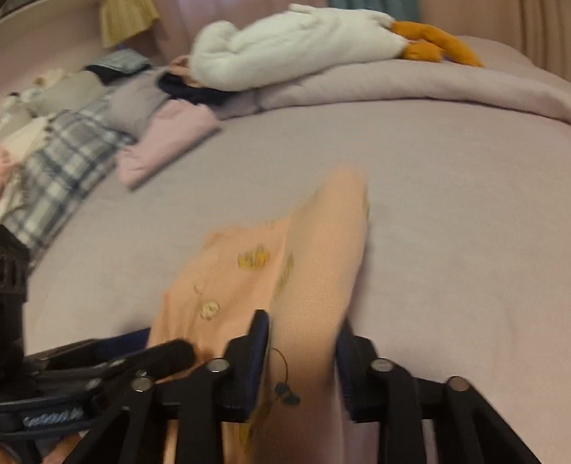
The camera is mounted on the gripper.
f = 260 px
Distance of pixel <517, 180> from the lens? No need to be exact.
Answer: 0.23 metres
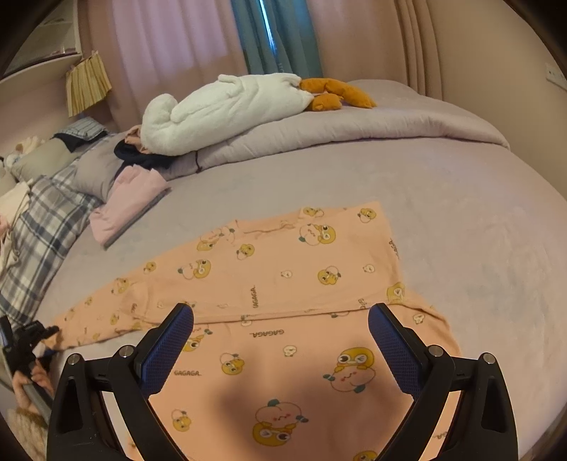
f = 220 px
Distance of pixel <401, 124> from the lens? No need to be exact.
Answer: 0.48 metres
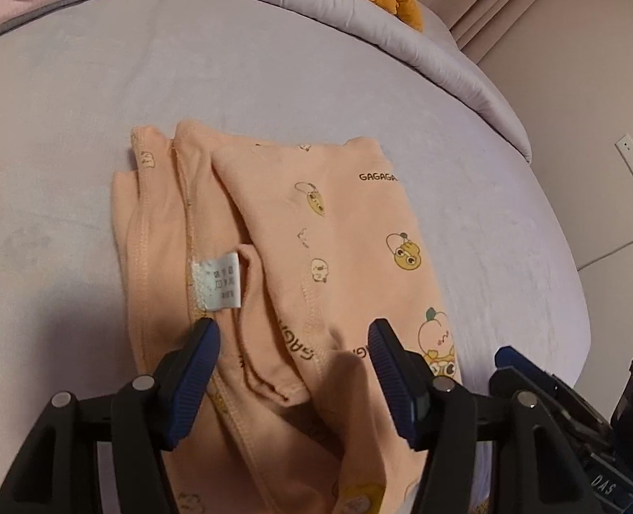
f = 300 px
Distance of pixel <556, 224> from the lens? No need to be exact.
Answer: 0.68 metres
